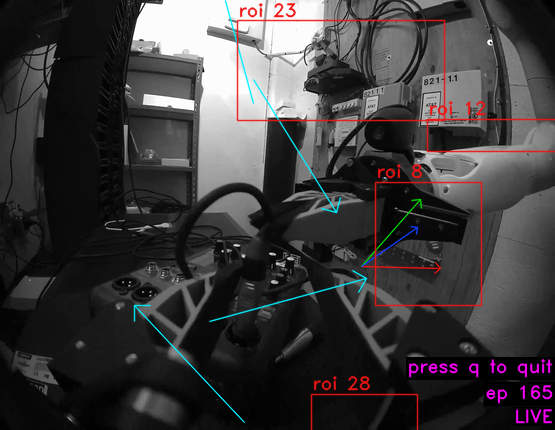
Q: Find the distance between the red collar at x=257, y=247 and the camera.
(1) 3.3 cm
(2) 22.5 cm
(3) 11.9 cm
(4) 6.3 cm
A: (3) 11.9 cm
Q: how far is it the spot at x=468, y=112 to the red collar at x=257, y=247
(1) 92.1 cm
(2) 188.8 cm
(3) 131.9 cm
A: (1) 92.1 cm
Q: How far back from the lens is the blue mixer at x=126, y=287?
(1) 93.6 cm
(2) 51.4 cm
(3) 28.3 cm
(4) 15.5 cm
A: (4) 15.5 cm
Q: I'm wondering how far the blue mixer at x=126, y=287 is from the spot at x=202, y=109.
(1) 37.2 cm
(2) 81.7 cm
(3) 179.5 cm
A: (3) 179.5 cm
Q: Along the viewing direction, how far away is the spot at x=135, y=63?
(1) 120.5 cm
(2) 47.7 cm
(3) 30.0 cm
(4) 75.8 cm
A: (1) 120.5 cm
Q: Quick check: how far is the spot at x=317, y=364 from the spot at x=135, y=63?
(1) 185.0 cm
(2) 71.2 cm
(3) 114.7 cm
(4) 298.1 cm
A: (1) 185.0 cm
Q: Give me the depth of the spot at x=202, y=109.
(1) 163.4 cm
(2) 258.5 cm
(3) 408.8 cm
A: (1) 163.4 cm
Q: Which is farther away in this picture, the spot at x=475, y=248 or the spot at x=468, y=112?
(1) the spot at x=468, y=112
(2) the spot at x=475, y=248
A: (2) the spot at x=475, y=248
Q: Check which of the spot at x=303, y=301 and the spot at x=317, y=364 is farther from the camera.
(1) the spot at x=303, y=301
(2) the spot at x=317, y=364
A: (1) the spot at x=303, y=301
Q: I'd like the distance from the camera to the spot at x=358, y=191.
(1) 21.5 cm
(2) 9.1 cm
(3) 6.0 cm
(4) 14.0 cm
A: (4) 14.0 cm
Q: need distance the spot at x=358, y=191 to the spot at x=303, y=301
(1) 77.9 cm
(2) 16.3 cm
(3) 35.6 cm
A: (2) 16.3 cm
